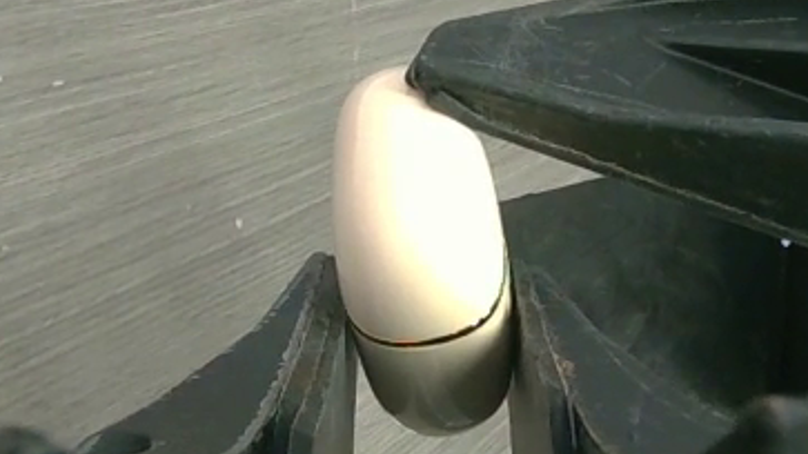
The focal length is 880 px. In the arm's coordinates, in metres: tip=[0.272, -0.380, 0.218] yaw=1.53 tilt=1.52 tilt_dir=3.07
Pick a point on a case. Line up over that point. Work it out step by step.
Case: pixel (424, 234)
Going straight down, the gripper lands at: (432, 287)
Gap right in the picture ≈ -0.022 m
Gap up in the picture ≈ -0.013 m (as if seen from straight overhead; perspective puts the point's pixel above the landing spot)
Picture right, in the arm's axes = (cos(yaw), sin(yaw)) = (cos(1.53), sin(1.53)) = (0.041, 0.999)
Picture up, in the arm's axes = (-sin(yaw), cos(yaw)) = (-0.999, 0.041)
Move = gap right × picture right + gap up × picture up = -0.022 × (0.041, 0.999) + (-0.013) × (-0.999, 0.041) = (0.012, -0.023) m
Goal = tip + move = (0.272, -0.380) + (0.012, -0.023) = (0.284, -0.403) m
Length of the move = √(0.012² + (-0.023)²) = 0.026 m
Lined up before the move (within 0.02 m)? 0.026 ≥ 0.02, so no
